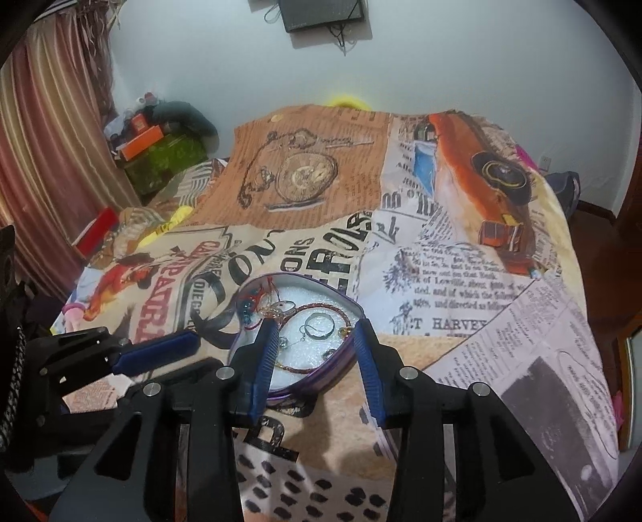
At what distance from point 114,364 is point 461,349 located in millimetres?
224

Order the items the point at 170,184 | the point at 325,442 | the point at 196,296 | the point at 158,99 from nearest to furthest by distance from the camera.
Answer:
the point at 325,442 → the point at 196,296 → the point at 170,184 → the point at 158,99

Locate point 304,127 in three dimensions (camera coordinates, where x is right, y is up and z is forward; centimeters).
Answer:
(-1.9, 32.4, 51.9)

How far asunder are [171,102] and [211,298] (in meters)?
1.572

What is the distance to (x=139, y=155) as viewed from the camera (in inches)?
44.32

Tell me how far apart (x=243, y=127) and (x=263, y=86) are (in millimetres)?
860

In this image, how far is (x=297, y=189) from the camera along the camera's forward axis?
46.2cm

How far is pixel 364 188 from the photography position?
39.4cm

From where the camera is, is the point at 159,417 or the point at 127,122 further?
the point at 127,122

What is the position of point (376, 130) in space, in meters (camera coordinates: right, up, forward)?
(0.158, 0.334, 0.535)

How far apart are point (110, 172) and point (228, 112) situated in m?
0.942

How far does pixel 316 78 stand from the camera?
3.382ft

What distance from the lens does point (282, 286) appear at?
0.656ft

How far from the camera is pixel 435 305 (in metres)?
0.181

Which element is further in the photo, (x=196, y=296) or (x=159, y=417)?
(x=196, y=296)

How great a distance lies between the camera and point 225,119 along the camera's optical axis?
1.340 meters

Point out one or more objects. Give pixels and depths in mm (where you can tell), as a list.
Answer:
- silver ring (319,325)
- bedspread (461,256): 211 mm
- tin (308,380): 139 mm

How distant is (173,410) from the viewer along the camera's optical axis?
0.063m
